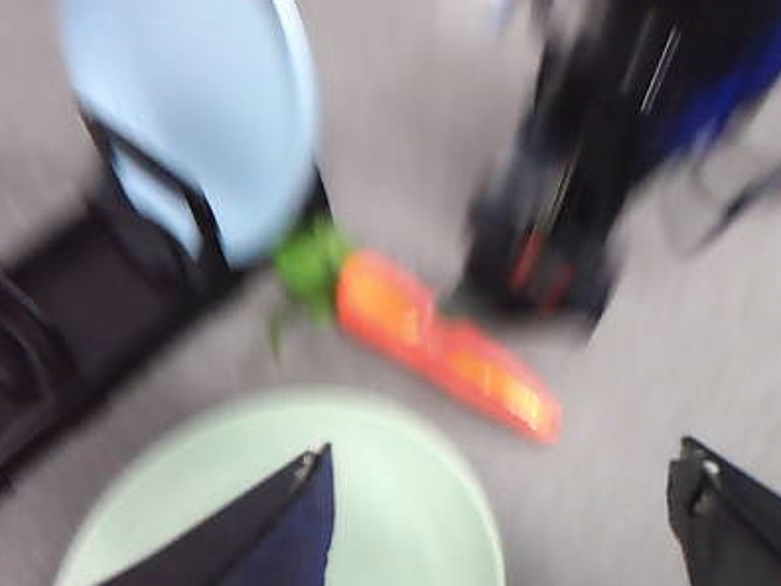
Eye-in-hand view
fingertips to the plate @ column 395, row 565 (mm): 315
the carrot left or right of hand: left
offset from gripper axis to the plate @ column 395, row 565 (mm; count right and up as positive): (-52, -200)
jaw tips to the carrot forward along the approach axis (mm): 320
